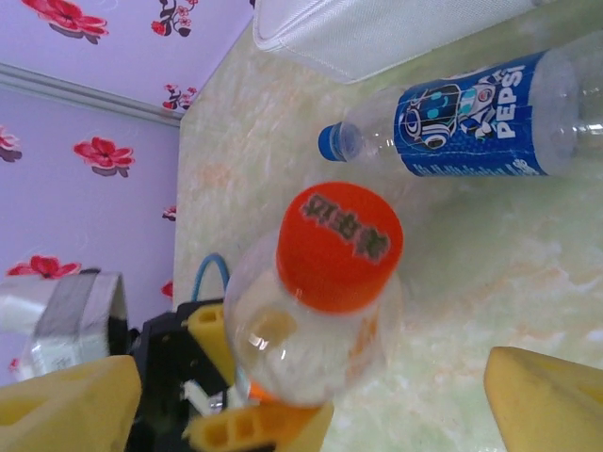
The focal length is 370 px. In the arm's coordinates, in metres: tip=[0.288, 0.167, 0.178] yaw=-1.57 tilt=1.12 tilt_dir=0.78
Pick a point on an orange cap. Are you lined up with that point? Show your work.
Orange cap: at (340, 239)
Going straight down, the gripper lands at: (579, 341)
Gap right in the image ≈ 0.018 m, after correcting for the viewing angle (in raw pixels, the point is left of the landing spot)
Gap up in the image ≈ 0.030 m
Image right, in the arm's axes = (cos(yaw), sin(yaw)) = (cos(-1.57), sin(-1.57)) = (0.001, -1.000)
Image up, in the arm's axes = (-sin(yaw), cos(yaw)) = (1.000, 0.001)
Move = gap right × image right + gap up × image up = 0.018 × (0.001, -1.000) + 0.030 × (1.000, 0.001) = (0.030, -0.018) m
Goal = tip + move = (0.288, 0.167) + (0.030, -0.018) = (0.318, 0.149) m
Length of the move = √(0.030² + (-0.018)²) = 0.035 m
Lined up (within 0.02 m)? 0.035 ≥ 0.02, so no
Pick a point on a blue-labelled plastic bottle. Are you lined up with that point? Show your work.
Blue-labelled plastic bottle: at (524, 115)
Going straight down, the gripper lands at: (579, 341)
Gap right in the image ≈ 0.019 m, after correcting for the viewing angle (in raw pixels, the point is left of the landing spot)
Gap up in the image ≈ 0.098 m
Image right, in the arm's axes = (cos(yaw), sin(yaw)) = (cos(-1.57), sin(-1.57)) = (0.001, -1.000)
Image up, in the arm's axes = (-sin(yaw), cos(yaw)) = (1.000, 0.001)
Move = gap right × image right + gap up × image up = 0.019 × (0.001, -1.000) + 0.098 × (1.000, 0.001) = (0.098, -0.019) m
Goal = tip + move = (0.288, 0.167) + (0.098, -0.019) = (0.386, 0.148) m
Length of the move = √(0.098² + (-0.019)²) = 0.100 m
Lined up (within 0.02 m)? 0.100 ≥ 0.02, so no
